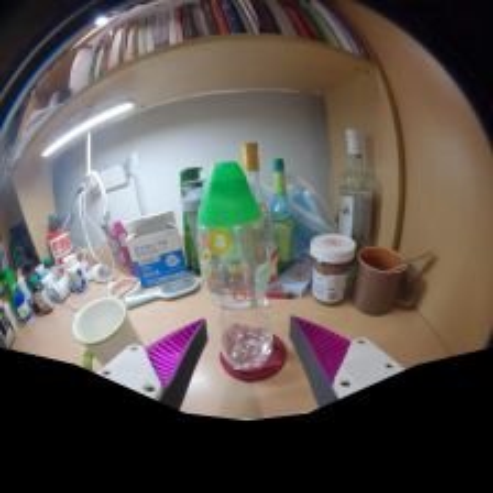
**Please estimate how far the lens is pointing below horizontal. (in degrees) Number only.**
23

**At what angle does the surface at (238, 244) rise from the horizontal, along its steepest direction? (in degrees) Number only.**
82

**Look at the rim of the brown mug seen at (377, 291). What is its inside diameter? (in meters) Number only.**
0.094

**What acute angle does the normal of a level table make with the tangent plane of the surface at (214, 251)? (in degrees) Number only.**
9

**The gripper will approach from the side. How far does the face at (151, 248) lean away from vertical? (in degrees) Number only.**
1

